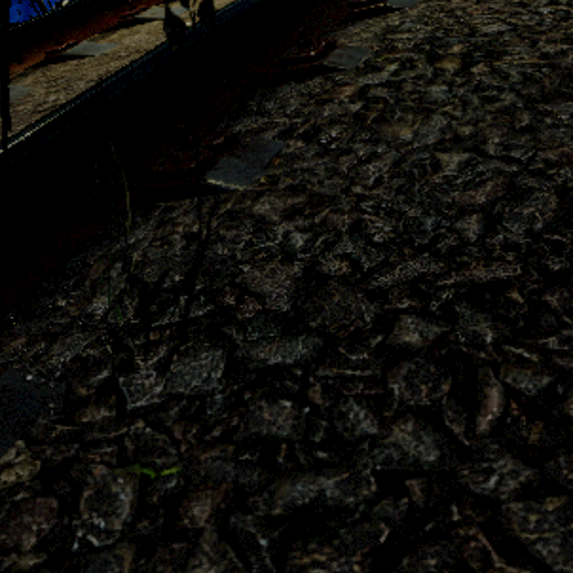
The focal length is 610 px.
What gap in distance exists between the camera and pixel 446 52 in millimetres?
1651

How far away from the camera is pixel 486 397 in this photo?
2.18ft

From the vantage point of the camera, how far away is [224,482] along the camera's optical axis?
2.11ft

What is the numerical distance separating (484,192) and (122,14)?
372 cm

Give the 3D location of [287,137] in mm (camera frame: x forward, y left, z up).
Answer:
(1393, -15, 311)

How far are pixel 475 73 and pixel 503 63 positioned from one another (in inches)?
3.3

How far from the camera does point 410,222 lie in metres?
1.00

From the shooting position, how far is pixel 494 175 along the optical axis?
108 centimetres

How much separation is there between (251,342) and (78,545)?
1.07 ft

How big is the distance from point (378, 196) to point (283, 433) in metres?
0.55

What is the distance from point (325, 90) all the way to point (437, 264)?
845mm

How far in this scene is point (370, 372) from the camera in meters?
0.74

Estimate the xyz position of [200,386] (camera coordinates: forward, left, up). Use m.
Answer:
(0.78, 0.10, -0.13)

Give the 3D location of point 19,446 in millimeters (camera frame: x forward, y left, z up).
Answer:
(760, 315, -199)

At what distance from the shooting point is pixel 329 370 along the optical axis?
0.75 m

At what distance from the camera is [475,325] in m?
0.77

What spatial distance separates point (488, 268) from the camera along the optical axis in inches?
33.9
